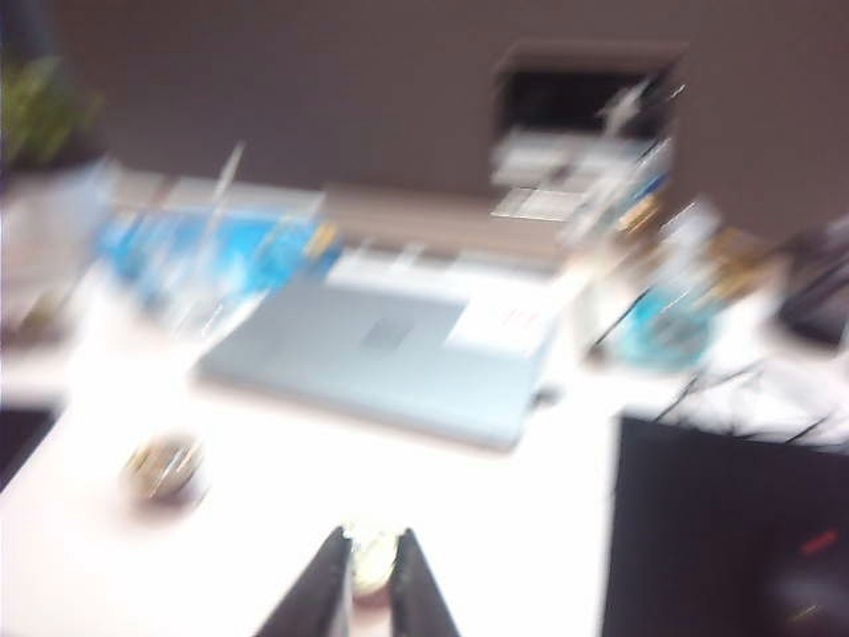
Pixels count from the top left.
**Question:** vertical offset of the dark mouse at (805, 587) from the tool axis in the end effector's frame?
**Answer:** You'd move 0.248 m down.

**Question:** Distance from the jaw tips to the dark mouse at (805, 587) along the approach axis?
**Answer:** About 0.168 m, forward only.

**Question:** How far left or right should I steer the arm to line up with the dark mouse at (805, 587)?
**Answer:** Roughly 0.231 m to the right.

